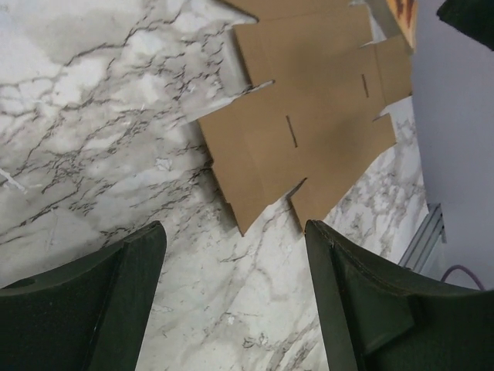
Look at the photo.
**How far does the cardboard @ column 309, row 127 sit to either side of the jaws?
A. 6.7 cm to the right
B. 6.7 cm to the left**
A. 6.7 cm to the right

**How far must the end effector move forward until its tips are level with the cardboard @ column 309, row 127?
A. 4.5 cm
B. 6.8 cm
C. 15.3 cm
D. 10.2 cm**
C. 15.3 cm

